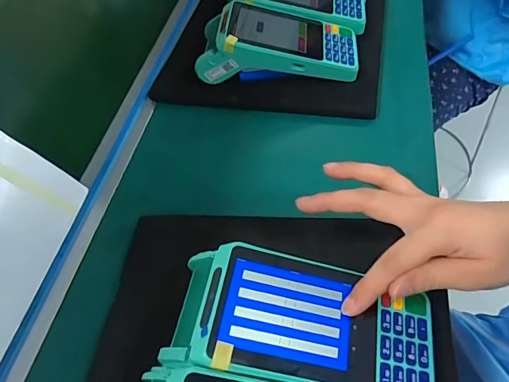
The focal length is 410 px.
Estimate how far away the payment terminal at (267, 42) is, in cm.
44.5
